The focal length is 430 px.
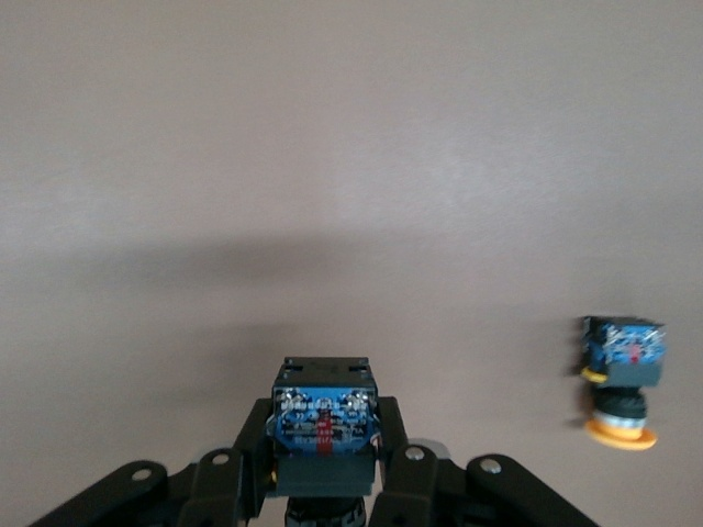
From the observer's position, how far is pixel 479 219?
0.893ft

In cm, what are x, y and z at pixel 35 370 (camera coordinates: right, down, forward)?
(-21.9, 7.2, 28.9)

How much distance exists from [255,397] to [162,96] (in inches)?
8.13

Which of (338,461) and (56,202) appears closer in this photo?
(338,461)

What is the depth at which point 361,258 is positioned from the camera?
27.7 cm

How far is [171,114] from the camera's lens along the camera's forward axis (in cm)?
26.9

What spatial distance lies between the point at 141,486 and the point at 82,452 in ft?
0.82

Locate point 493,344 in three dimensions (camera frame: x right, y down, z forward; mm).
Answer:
(92, 52, 281)

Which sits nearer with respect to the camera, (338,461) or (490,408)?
(338,461)

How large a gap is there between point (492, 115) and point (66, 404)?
0.34 metres

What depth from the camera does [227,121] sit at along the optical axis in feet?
0.88

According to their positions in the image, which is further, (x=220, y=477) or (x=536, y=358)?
(x=536, y=358)

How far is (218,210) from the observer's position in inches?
10.85

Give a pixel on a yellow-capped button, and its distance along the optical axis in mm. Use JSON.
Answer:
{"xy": [621, 384], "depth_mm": 253}

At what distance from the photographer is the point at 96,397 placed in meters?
0.29

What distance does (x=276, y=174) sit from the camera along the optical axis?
27.2cm

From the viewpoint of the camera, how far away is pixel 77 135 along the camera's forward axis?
0.27 metres

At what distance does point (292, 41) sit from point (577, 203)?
8.13 inches
